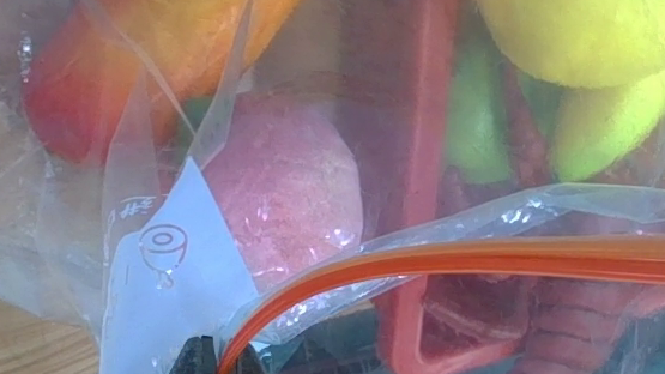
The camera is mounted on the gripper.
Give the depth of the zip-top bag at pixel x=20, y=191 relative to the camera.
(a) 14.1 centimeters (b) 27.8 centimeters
(b)
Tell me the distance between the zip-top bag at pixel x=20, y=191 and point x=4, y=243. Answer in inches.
1.0 inches.
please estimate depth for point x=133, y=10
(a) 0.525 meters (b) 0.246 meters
(b)
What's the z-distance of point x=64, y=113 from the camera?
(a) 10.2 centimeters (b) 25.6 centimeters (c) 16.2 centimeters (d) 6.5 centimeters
(b)
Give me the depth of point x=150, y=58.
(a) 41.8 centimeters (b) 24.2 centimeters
(b)
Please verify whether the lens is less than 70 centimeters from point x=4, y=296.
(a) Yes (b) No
(a)
